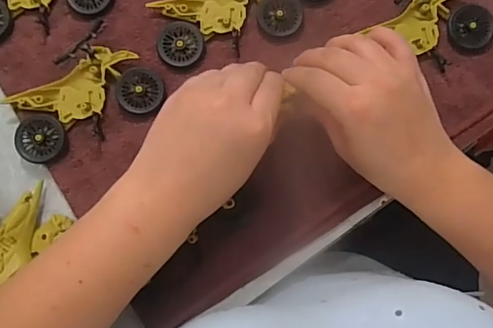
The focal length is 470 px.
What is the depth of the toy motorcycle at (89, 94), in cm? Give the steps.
Edge pixels: (17, 152), (138, 55)
Physical size ≈ 12.2 cm
Size in pixels = √((138 − 17)² + (152 − 55)²) = 155 px
Distance from the camera = focal length × physical size ÷ size in pixels = 470 × 12.2 ÷ 155 = 37.0 cm
